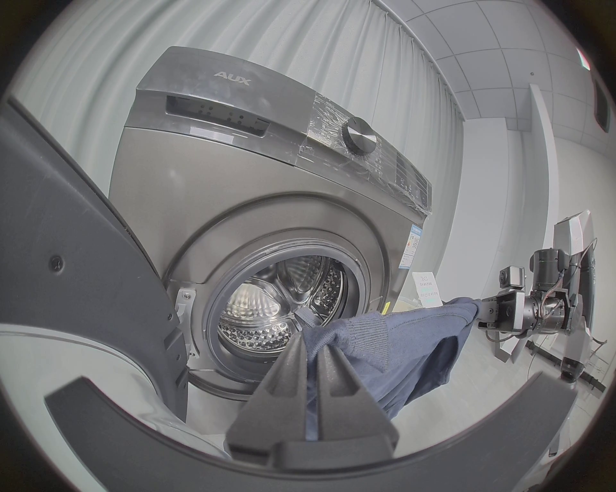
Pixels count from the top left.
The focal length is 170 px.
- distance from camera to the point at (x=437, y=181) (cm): 135
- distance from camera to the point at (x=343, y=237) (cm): 28
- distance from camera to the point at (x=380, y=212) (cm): 29
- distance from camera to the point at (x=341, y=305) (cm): 39
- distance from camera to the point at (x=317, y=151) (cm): 20
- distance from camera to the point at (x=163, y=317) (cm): 12
